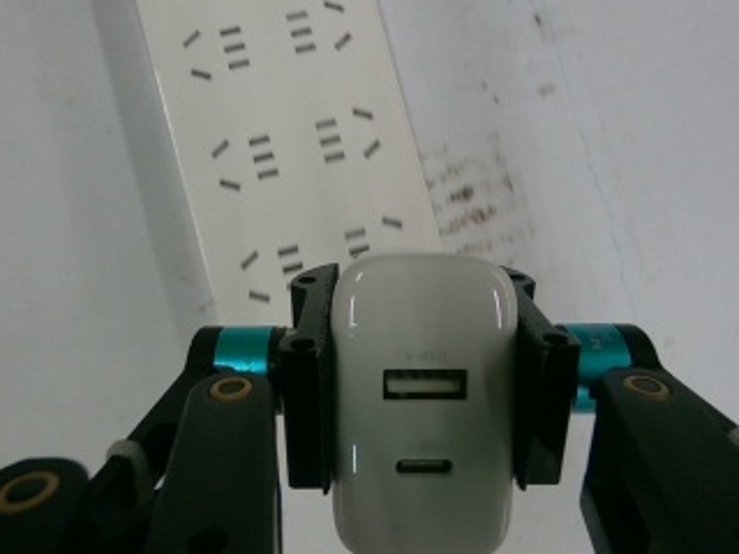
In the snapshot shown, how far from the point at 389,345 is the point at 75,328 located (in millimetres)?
173

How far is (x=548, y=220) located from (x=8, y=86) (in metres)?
0.23

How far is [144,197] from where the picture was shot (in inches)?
8.08

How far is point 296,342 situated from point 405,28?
185mm

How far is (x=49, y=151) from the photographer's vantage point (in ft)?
0.66

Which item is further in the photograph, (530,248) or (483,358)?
(530,248)

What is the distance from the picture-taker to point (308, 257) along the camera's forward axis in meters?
0.18

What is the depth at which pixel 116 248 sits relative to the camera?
0.668ft

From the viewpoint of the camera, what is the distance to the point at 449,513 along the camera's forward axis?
0.08 metres

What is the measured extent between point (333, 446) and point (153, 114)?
0.581 feet

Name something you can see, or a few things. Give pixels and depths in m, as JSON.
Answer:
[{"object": "white USB charger", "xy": [426, 393], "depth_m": 0.081}, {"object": "strip", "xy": [294, 139], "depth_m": 0.183}]

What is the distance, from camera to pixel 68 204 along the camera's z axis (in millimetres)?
202

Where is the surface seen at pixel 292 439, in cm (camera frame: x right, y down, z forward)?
(-1.2, 2.5, 7.8)

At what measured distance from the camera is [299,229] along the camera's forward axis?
18.3cm

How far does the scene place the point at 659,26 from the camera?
0.752 ft

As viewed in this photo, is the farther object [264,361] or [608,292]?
[608,292]

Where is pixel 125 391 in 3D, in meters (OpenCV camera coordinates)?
(-0.100, 0.047, 0.202)

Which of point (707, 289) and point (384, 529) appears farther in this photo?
point (707, 289)
